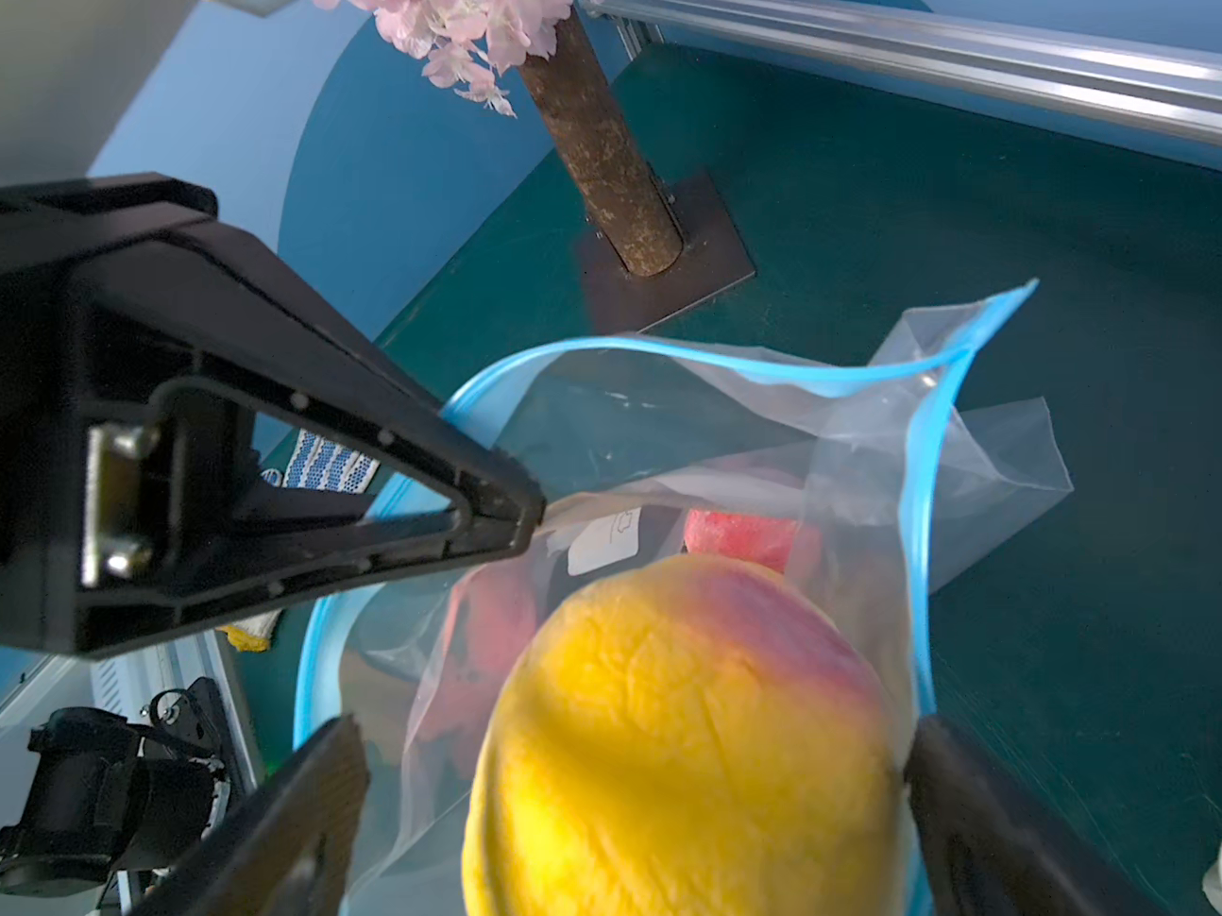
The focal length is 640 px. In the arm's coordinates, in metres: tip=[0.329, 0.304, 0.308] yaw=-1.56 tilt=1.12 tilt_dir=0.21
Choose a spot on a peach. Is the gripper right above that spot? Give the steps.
Peach: at (689, 750)
Where the gripper would land: (628, 763)
Gap right in the picture: about 0.011 m
Gap up in the picture: about 0.001 m
Picture right, in the arm's axes = (cos(yaw), sin(yaw)) = (cos(-1.56), sin(-1.56)) = (0.011, -1.000)
Picture up, in the arm's axes = (-sin(yaw), cos(yaw)) = (1.000, 0.011)
Move = gap right * picture right + gap up * picture up = 0.011 * (0.011, -1.000) + 0.001 * (1.000, 0.011) = (0.001, -0.011) m
New position = tip + move = (0.329, 0.304) + (0.001, -0.011) = (0.330, 0.293) m
Distance to move = sqrt(0.001^2 + (-0.011)^2) = 0.011 m
Lined up (within 0.02 m)? 0.011 < 0.02, so yes
